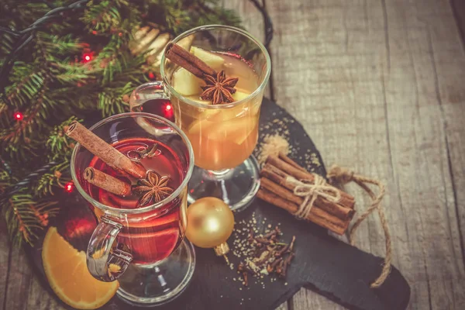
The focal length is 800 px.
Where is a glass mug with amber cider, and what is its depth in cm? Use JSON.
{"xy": [211, 115], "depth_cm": 54.7}
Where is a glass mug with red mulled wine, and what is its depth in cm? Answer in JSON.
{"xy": [136, 204], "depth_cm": 52.8}
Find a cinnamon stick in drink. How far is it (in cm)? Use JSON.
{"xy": [105, 150], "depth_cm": 51.3}
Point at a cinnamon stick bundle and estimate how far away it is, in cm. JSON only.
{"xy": [292, 201], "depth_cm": 61.4}
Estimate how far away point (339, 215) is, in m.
0.607
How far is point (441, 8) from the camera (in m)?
0.750
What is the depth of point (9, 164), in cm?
61.9
